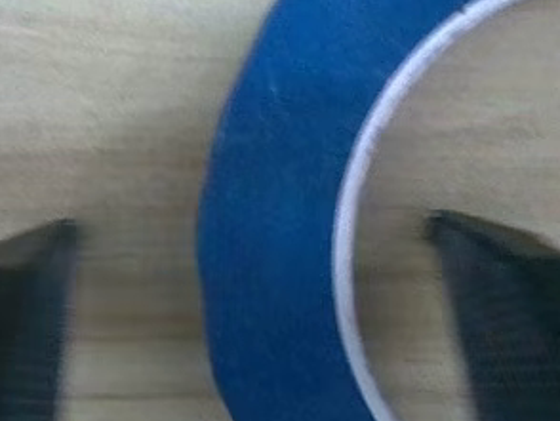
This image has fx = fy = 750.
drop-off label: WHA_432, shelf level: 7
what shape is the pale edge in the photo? it's a curved arc, like part of a ring.
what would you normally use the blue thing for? taping or masking things
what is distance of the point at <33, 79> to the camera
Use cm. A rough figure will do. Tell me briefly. 10 cm, roughly.
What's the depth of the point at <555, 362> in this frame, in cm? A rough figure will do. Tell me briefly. 8 cm.
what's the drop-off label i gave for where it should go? WHA_432
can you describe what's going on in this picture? a blurry close-up shows part of a roll of blue tape with a pale inner edge on a light wood-grain surface. two dark gripper fingers poke in from the left and right, one on each side of the tape's band.
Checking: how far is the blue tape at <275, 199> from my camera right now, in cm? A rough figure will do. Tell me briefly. About 10 cm from the camera.
